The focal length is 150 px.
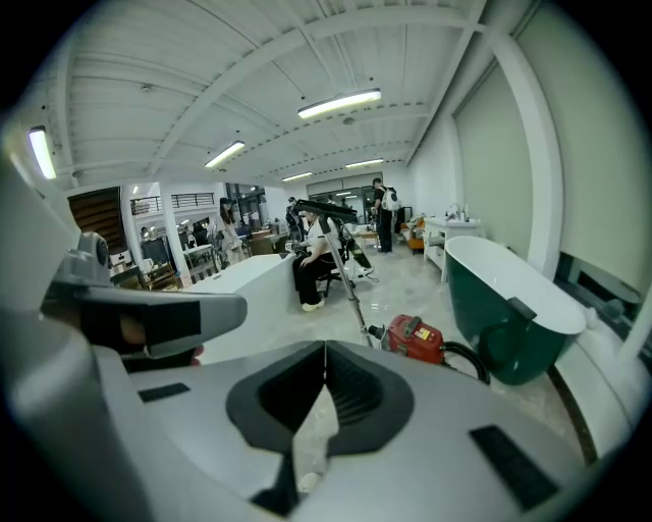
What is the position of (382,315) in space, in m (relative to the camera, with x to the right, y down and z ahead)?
(0.543, 0.519, 1.428)

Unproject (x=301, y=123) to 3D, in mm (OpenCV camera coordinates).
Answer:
(-527, -2776, 2426)

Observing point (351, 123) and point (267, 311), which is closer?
point (267, 311)

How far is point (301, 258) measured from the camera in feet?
5.998

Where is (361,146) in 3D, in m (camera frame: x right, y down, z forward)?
(0.999, -3.469, 3.874)

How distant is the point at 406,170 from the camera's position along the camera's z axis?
14.986 ft

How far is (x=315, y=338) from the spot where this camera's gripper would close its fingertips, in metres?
1.299

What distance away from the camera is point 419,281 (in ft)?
6.416

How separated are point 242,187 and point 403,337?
21.444 feet

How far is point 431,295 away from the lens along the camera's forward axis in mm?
1605

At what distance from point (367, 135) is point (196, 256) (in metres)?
5.452

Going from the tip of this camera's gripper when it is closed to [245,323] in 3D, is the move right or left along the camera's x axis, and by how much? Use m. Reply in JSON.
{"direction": "left", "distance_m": 0.639}

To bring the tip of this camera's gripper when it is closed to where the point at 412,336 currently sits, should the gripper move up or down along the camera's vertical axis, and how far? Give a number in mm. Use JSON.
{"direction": "down", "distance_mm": 283}

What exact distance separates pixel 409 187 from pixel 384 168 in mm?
1077

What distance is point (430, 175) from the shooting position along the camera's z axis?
2.972 metres

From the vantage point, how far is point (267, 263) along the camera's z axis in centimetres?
168.1

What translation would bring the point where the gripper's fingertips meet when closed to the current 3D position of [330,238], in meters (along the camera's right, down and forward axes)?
(0.020, -0.159, 0.538)

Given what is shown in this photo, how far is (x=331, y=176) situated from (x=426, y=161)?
3069 mm

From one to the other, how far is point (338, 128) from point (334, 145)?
2.964ft

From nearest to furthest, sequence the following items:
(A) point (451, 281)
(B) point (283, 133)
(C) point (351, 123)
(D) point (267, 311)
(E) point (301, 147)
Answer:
(A) point (451, 281) → (D) point (267, 311) → (C) point (351, 123) → (B) point (283, 133) → (E) point (301, 147)

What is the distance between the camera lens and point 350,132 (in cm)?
299.2

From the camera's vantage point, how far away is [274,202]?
5.155 m

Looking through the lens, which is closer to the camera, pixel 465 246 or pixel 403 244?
pixel 465 246

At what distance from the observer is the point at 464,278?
35.09 inches

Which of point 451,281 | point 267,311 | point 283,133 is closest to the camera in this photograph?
point 451,281

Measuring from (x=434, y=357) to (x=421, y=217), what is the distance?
4.198 m

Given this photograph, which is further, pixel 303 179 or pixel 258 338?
pixel 303 179
